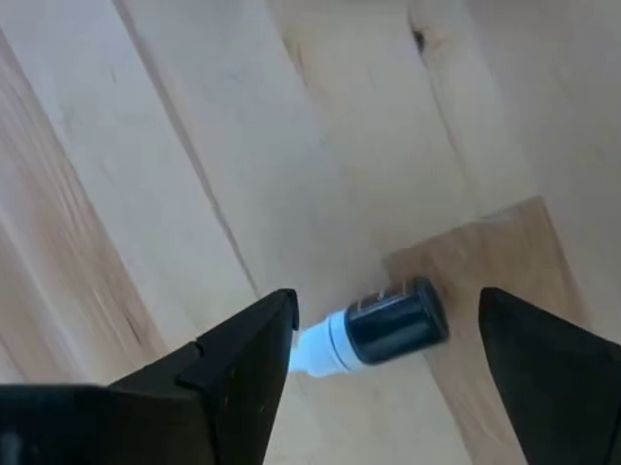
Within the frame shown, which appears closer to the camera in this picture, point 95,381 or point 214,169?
point 214,169

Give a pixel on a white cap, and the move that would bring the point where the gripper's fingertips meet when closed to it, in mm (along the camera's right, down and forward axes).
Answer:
[320,349], offset (-18, 15, 17)

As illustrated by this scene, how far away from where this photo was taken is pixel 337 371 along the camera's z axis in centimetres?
12.6

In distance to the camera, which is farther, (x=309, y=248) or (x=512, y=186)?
(x=309, y=248)

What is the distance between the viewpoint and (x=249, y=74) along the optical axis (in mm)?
122

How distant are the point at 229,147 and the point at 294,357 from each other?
0.223ft

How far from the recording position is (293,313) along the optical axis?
0.11m

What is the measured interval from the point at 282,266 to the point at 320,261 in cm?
1.3

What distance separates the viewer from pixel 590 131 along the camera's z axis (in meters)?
0.10

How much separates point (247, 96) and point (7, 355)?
15.7cm

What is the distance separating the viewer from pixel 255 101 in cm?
12.3

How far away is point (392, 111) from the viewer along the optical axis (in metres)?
0.11

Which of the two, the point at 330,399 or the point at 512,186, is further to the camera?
the point at 330,399

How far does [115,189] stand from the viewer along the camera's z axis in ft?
0.48

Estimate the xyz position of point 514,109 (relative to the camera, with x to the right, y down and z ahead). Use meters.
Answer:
(0.051, -0.031, 0.100)

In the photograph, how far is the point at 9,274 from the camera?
175 millimetres

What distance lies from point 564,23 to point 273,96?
7.6 centimetres

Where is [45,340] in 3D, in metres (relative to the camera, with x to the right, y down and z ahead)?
(-0.105, 0.043, 0.177)
